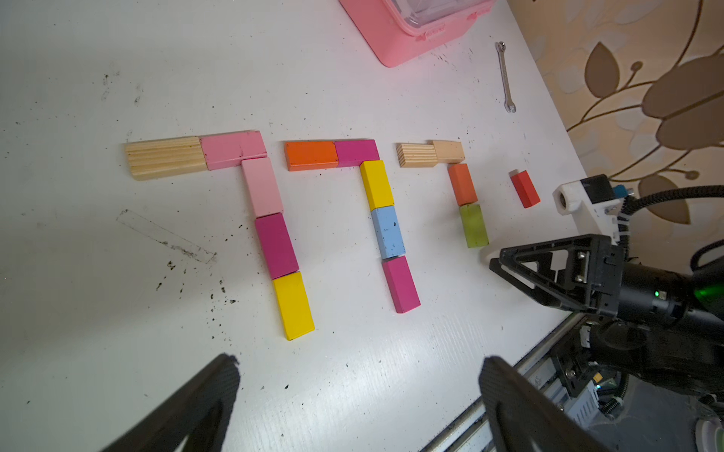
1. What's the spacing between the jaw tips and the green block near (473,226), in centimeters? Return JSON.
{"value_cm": 34.3}
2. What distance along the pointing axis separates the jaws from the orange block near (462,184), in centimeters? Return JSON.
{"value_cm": 31.4}
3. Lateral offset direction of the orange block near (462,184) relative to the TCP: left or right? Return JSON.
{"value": "right"}
